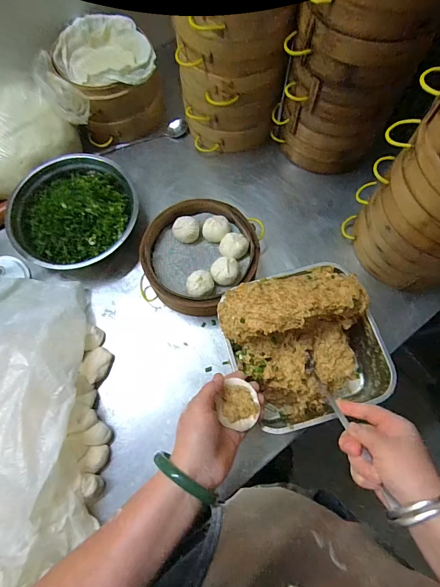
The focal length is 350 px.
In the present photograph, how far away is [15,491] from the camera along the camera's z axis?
0.400 metres

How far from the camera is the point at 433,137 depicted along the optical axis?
362 mm

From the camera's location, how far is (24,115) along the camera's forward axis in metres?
0.545

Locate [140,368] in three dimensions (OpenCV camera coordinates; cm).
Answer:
(-13.8, 12.9, 60.2)

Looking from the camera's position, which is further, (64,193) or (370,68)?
(64,193)

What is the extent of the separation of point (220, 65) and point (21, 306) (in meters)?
0.454

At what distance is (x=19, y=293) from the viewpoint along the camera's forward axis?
54.8 centimetres

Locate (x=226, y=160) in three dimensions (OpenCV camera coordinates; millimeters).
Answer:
(12, -248, 651)

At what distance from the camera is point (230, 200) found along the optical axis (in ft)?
2.050

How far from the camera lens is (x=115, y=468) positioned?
0.486 meters

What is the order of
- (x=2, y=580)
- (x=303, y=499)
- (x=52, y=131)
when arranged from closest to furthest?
(x=303, y=499) < (x=2, y=580) < (x=52, y=131)

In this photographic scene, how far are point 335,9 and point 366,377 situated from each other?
0.466m

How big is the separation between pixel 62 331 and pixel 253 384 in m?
0.275

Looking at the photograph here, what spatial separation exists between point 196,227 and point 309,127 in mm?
240

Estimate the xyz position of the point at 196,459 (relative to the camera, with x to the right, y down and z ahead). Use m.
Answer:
(-0.022, 0.156, 0.328)

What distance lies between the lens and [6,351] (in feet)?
1.534

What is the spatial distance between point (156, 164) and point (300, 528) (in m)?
0.594

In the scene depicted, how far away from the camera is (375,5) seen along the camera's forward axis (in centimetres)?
37.8

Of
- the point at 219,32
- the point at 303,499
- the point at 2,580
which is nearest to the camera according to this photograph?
the point at 303,499

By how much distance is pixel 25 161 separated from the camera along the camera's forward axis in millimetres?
565

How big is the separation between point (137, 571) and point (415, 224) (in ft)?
1.513

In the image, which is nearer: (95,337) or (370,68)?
(370,68)
